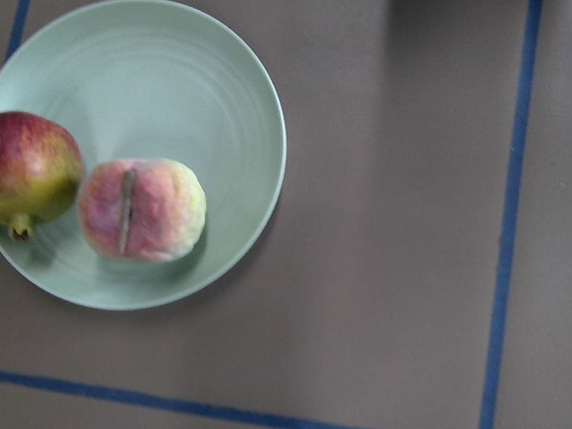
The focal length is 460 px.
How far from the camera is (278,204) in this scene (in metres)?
0.334

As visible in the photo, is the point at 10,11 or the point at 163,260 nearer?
the point at 163,260

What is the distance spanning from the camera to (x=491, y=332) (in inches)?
12.58

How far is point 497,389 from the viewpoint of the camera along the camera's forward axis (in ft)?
1.037

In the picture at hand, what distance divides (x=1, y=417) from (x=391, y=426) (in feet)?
0.919

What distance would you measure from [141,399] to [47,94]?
23.4 centimetres

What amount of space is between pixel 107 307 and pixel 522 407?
298 millimetres

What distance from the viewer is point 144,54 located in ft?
1.104

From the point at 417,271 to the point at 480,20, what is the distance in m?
0.191

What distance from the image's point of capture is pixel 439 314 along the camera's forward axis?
32.2cm

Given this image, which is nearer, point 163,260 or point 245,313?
point 163,260

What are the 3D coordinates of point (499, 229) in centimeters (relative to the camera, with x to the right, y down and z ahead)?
(15.1, 1.1, 32.6)

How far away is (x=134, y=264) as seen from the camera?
33.4cm

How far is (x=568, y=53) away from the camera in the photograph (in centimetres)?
33.2

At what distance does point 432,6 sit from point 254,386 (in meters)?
0.306

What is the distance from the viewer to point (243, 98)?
12.93 inches

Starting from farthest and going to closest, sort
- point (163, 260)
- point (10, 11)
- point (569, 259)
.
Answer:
1. point (10, 11)
2. point (569, 259)
3. point (163, 260)

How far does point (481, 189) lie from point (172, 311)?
0.781 ft

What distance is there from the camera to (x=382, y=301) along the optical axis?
12.81 inches

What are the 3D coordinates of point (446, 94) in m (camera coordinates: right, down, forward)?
(0.117, -0.087, 0.334)

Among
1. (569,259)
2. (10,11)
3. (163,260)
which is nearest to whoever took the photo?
(163,260)

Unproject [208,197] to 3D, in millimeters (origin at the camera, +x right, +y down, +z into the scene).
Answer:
(-56, -12, 332)

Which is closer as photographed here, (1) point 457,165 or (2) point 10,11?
(1) point 457,165
